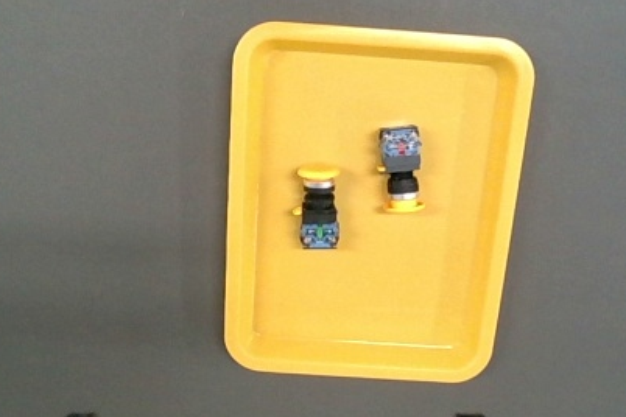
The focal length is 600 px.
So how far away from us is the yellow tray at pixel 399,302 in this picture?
I'd say 61.0 centimetres.
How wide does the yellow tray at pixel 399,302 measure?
Probably around 26.3 centimetres.
